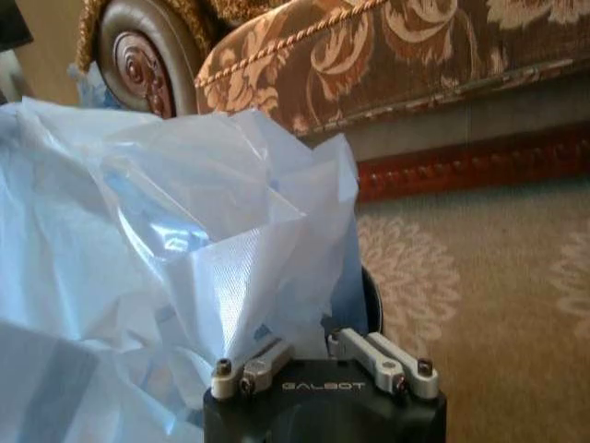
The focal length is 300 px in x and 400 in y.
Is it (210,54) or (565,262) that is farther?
(210,54)

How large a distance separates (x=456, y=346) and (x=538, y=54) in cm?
41.1

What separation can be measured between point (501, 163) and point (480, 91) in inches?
6.98

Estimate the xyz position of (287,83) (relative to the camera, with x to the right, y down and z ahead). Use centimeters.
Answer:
(-2.4, -24.1, 67.0)

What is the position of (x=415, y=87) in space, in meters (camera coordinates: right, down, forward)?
(0.234, -0.209, 0.593)

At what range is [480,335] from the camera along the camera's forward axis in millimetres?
542

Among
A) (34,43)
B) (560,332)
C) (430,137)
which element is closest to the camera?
(560,332)

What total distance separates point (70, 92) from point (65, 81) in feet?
0.179

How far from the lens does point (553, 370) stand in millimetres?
465

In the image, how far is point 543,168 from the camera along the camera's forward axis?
25.96 inches

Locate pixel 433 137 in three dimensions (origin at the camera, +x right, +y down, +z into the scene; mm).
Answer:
(318, -158, 697)

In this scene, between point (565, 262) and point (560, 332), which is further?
point (565, 262)

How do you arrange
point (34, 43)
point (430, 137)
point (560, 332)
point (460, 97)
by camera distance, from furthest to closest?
point (34, 43)
point (430, 137)
point (460, 97)
point (560, 332)

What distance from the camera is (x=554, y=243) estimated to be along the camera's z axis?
626 millimetres

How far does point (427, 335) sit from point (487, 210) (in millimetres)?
348

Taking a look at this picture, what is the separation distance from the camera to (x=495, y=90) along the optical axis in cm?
56.8

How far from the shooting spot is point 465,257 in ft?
2.220

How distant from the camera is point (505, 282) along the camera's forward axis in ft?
1.967

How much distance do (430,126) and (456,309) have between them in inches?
12.26

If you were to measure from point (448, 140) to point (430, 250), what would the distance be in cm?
19.8

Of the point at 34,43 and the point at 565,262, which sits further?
the point at 34,43

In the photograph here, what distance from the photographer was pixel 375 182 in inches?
30.36

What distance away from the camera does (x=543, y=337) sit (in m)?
0.503
